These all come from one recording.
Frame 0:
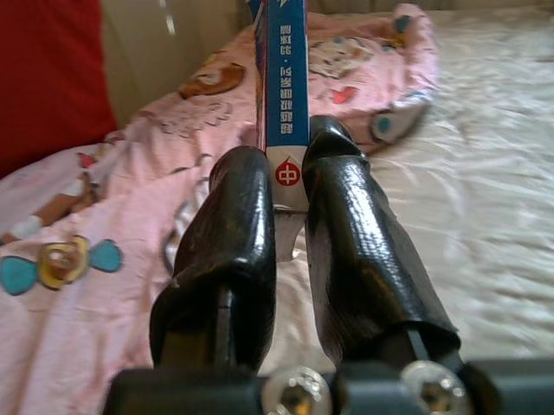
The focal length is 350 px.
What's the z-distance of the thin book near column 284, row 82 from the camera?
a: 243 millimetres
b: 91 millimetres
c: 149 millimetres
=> b: 91 millimetres
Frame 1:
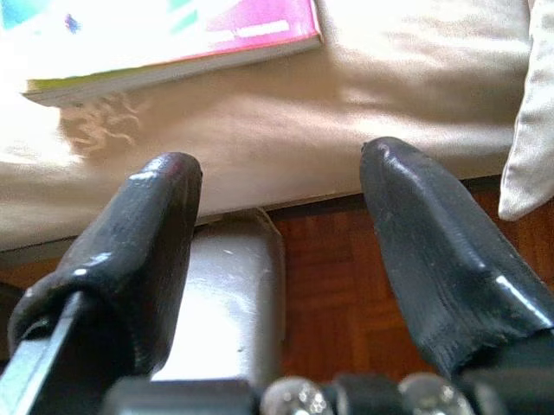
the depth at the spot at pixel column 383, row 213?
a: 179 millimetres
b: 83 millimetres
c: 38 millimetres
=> b: 83 millimetres
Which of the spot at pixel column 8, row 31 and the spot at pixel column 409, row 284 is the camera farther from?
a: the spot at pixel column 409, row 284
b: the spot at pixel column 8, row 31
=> b: the spot at pixel column 8, row 31
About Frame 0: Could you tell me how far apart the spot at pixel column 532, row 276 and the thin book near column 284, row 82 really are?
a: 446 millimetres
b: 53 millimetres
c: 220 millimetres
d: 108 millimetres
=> a: 446 millimetres
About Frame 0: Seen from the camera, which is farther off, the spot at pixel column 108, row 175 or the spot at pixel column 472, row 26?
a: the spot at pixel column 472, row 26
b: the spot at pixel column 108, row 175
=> a: the spot at pixel column 472, row 26
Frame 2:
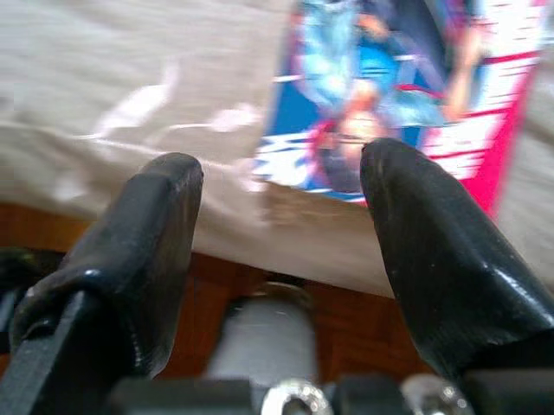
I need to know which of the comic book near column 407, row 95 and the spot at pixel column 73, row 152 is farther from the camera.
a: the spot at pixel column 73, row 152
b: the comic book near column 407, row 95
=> a: the spot at pixel column 73, row 152
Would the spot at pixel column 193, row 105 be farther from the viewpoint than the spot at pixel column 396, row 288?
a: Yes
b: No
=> a: Yes
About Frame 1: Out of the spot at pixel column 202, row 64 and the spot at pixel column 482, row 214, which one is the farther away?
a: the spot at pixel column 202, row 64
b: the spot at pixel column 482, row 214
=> a: the spot at pixel column 202, row 64
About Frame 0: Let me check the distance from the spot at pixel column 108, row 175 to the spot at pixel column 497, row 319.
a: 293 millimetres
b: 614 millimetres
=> b: 614 millimetres
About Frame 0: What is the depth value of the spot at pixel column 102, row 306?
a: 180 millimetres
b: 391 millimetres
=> b: 391 millimetres
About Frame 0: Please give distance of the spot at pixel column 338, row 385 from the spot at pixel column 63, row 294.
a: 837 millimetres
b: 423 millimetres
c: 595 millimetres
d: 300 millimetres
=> b: 423 millimetres
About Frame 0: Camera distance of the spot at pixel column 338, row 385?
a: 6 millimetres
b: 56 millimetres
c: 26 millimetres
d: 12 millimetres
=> b: 56 millimetres
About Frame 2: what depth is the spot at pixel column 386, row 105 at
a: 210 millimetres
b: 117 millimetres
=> a: 210 millimetres
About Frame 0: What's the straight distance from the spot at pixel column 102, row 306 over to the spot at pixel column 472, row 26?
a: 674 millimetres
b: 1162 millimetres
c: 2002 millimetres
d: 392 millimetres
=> b: 1162 millimetres
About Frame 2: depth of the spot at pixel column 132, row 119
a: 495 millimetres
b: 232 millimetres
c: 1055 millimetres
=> b: 232 millimetres
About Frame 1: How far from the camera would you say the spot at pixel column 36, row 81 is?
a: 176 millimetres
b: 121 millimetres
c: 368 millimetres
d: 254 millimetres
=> a: 176 millimetres
